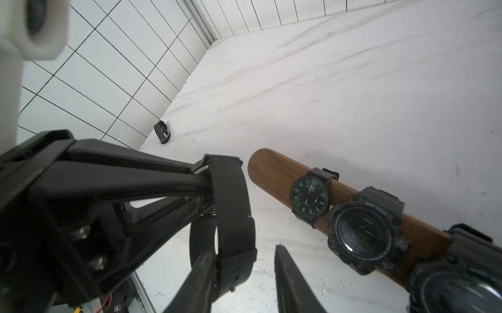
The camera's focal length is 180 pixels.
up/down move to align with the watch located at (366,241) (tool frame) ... 4cm down.
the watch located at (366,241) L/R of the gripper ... Right.
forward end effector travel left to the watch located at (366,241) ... 4cm.
